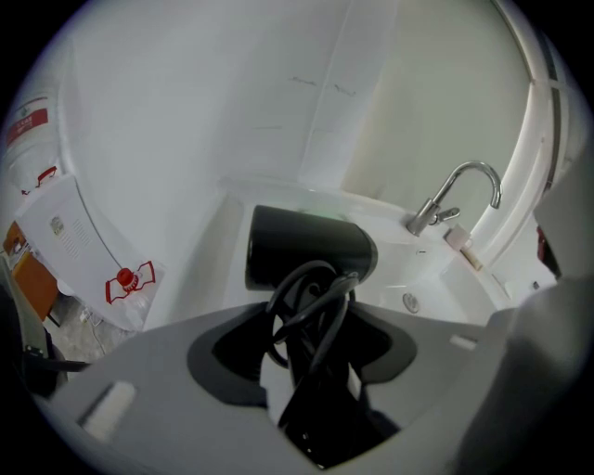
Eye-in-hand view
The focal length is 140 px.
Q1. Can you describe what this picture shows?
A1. A fisheye view of a gripper in front of a white sink with a silver faucet, with a black hair dryer-like object and its bundled cord in the middle and large plastic water bottles to the left.

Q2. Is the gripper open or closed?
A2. Hard to tell; the view is blocked.

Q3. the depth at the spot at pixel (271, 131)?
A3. Close to 22.1 cm.

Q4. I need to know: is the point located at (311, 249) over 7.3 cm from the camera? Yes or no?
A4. Yes.

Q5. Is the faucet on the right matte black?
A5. No, it's shiny silver.

